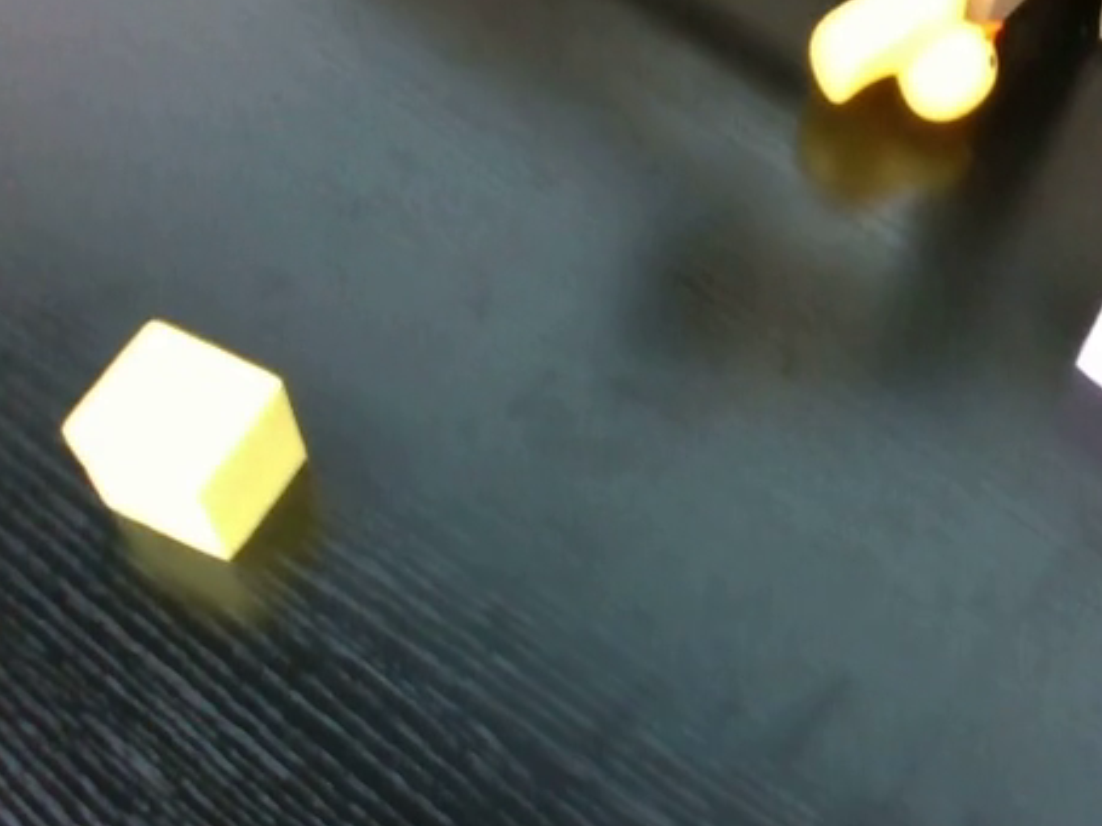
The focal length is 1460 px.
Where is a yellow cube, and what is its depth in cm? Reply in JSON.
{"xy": [182, 437], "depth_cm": 33.4}
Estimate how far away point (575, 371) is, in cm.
39.3
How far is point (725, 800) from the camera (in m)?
0.34
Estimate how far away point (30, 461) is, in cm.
36.4
